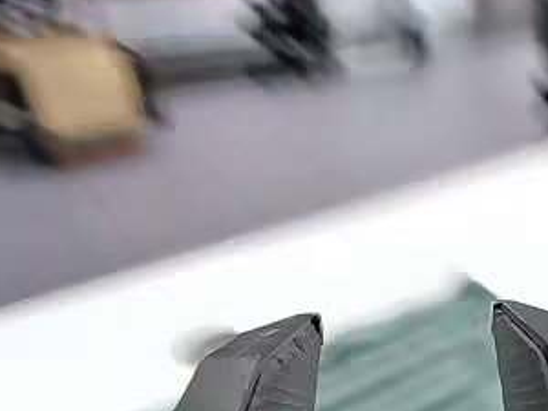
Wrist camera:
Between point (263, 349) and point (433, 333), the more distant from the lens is point (433, 333).
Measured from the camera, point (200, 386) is 6.8 cm away.
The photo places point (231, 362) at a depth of 7.1 cm.
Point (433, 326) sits 41.0 cm from the camera.
